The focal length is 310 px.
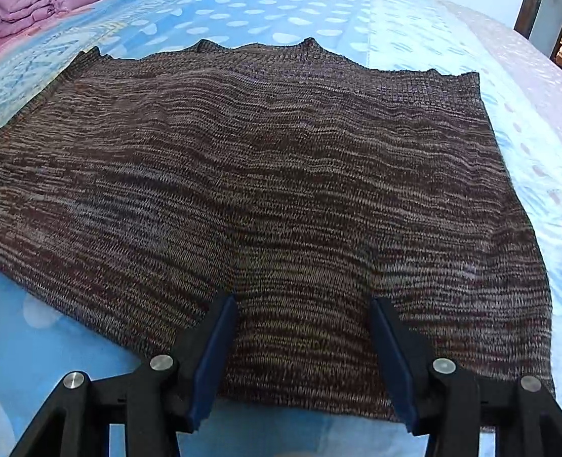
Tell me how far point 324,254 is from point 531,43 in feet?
14.289

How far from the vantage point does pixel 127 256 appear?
12.3cm

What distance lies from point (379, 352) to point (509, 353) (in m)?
0.061

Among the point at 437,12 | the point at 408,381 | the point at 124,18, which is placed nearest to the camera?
the point at 408,381

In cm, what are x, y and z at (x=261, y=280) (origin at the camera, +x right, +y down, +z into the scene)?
(-0.8, 2.0, 11.9)

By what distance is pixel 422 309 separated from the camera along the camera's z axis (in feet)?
0.363

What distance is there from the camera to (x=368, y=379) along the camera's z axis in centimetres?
9.5

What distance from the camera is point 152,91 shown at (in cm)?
20.4

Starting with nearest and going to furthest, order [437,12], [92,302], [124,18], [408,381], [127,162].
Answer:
1. [408,381]
2. [92,302]
3. [127,162]
4. [124,18]
5. [437,12]

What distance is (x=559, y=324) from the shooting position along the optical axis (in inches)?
4.06

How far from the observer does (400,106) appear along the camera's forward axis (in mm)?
197

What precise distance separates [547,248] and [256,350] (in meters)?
0.171

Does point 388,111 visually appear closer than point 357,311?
No

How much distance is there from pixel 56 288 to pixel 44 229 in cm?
4.2

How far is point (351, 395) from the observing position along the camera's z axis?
9.2cm

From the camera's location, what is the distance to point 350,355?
101 millimetres

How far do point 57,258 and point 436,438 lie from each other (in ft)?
0.527

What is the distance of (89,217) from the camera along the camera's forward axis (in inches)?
5.37

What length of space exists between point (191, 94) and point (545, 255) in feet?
0.796

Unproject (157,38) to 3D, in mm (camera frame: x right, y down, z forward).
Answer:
(-166, -246, 328)

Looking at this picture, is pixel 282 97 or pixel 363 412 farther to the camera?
pixel 282 97

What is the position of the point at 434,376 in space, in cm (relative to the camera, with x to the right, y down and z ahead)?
(3.8, 3.7, 6.4)

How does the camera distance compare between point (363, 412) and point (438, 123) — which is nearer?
point (363, 412)
